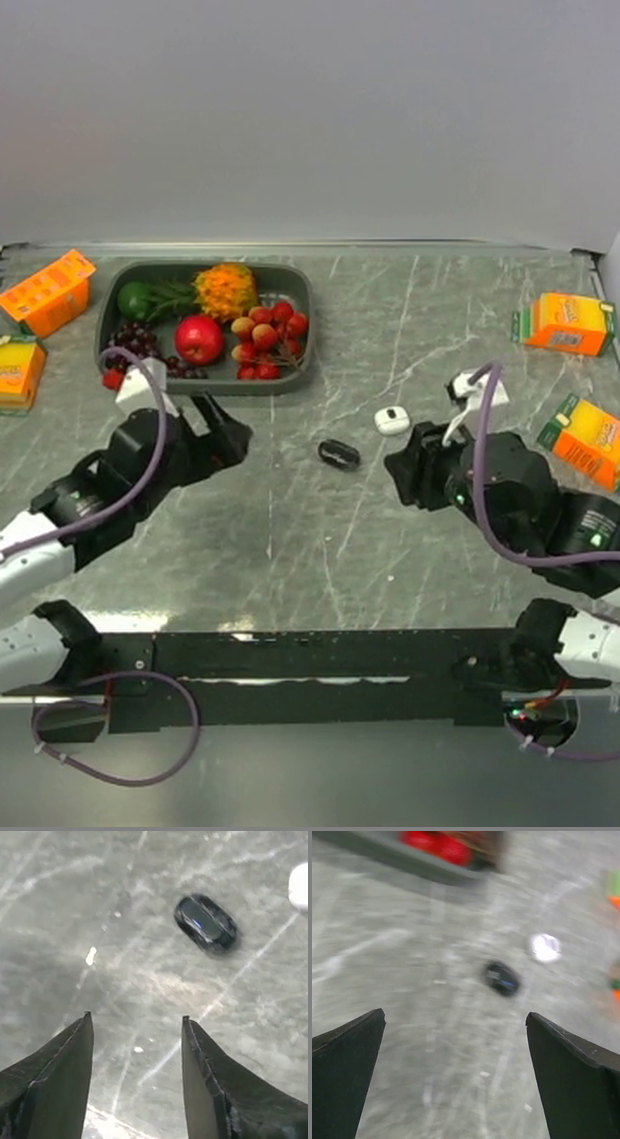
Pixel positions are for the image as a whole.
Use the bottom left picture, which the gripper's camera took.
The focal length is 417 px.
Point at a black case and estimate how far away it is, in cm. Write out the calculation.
Location: (206, 923)
Edges: (181, 898), (230, 947)
Size in pixels = sqrt((230 - 181)**2 + (947 - 898)**2) = 69 px
True size ~ 6.5 cm
Distance from the camera = focal length * true size / size in pixels = 417 * 6.5 / 69 = 39.3 cm
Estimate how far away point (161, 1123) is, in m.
0.368
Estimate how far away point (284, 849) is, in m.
0.403
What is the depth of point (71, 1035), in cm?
12.5
